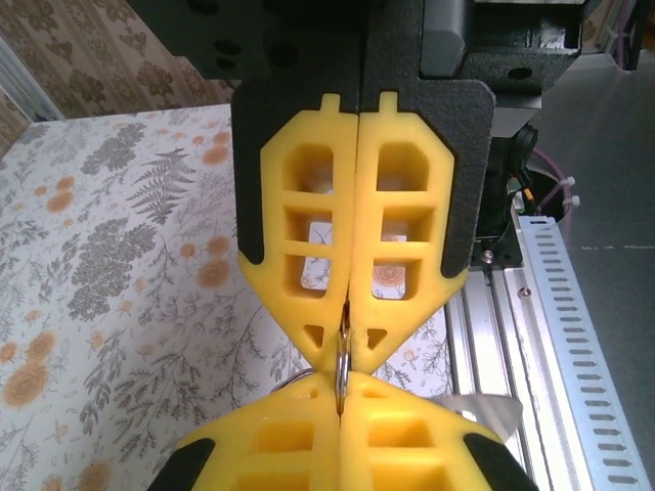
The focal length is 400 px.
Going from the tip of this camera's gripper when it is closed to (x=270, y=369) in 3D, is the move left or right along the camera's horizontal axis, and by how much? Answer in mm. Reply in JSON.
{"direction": "left", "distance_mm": 60}

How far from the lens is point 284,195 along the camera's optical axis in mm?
86

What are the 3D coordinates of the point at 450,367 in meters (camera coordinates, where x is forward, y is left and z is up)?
(0.364, -0.110, -0.112)

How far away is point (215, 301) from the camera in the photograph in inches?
17.34

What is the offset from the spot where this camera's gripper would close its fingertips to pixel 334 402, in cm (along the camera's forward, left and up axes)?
(-1.8, 0.1, 0.5)

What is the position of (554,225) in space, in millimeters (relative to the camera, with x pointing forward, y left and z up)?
(438, -247, 23)

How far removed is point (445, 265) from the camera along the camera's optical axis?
8.6 cm

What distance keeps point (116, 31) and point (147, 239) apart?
1.296 ft

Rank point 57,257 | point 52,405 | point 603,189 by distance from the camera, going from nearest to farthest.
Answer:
point 52,405
point 603,189
point 57,257

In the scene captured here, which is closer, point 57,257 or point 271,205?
point 271,205

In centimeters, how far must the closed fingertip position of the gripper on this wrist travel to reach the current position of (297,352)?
30.7

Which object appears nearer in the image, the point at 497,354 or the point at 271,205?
the point at 271,205

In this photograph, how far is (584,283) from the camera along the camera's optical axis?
0.392 m

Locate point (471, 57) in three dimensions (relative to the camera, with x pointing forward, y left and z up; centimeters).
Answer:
(9.6, -3.4, 4.6)

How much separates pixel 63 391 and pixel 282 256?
432 mm

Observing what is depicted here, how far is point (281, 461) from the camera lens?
0.059 meters

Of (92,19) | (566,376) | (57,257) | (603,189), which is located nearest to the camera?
(566,376)

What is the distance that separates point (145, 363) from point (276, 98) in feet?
1.312

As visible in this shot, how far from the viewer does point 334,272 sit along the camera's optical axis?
0.088 meters

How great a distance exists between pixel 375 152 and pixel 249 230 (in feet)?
0.105

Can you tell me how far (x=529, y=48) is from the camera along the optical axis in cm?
9.3

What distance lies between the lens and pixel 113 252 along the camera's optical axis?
1.664 feet

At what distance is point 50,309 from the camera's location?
0.466 m

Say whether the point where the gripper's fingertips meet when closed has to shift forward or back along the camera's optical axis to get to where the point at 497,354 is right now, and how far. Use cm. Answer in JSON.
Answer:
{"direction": "forward", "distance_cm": 26.9}

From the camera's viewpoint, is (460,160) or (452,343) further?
(452,343)

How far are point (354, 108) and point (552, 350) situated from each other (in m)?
0.360

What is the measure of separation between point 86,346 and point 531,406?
44.6cm
